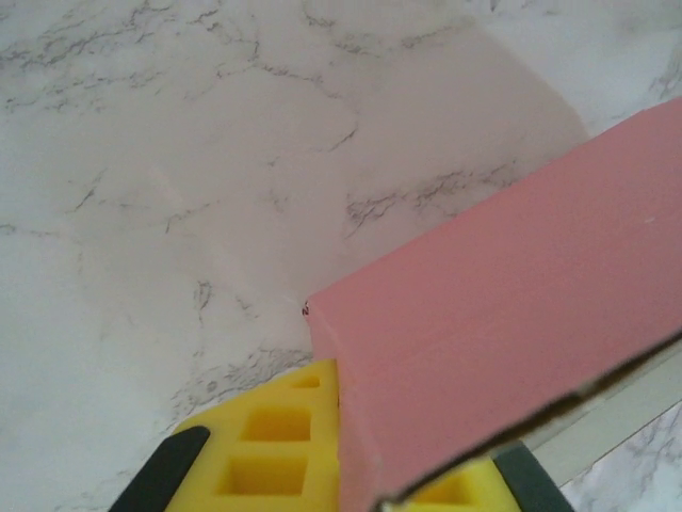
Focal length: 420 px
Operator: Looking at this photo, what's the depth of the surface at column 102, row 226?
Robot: 0.197 metres
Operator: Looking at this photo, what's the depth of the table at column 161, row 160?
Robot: 0.202 metres
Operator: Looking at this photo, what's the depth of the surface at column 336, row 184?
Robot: 0.214 metres
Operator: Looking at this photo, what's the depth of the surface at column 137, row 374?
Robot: 0.196 metres
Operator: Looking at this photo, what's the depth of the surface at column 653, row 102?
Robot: 0.244 metres
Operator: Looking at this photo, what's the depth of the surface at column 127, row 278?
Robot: 0.197 metres
